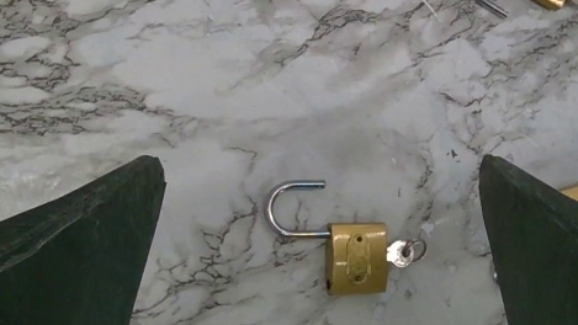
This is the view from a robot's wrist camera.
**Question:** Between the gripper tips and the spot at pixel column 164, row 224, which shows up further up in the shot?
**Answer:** the gripper tips

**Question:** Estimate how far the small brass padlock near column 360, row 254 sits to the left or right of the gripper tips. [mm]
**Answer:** 16 right

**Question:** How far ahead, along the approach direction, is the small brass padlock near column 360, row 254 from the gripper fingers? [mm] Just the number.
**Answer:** 36

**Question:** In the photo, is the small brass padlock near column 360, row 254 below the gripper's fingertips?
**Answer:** yes

